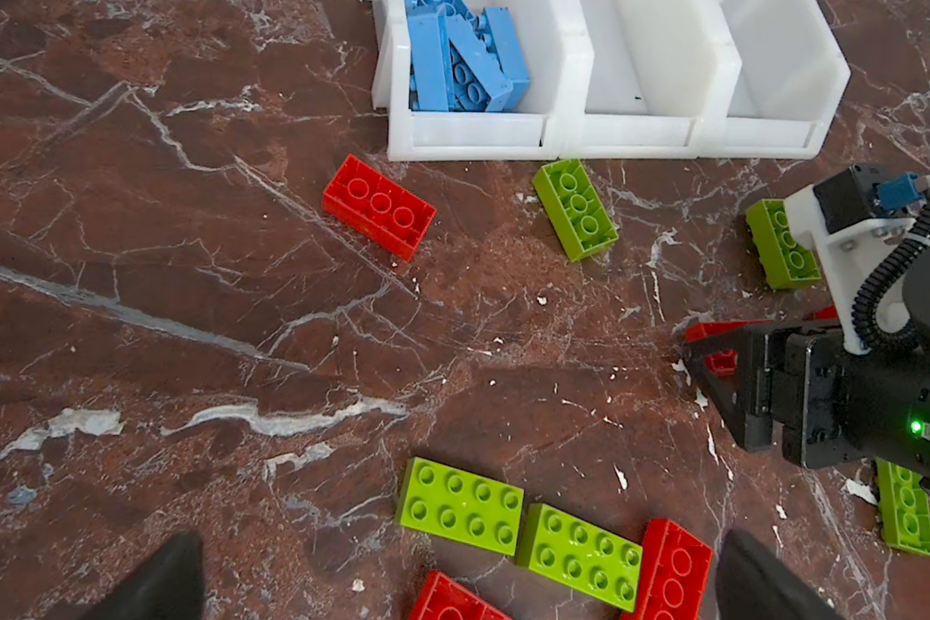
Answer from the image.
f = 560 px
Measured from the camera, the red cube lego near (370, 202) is 34.2 centimeters away.
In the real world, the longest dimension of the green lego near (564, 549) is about 6.8 centimeters.
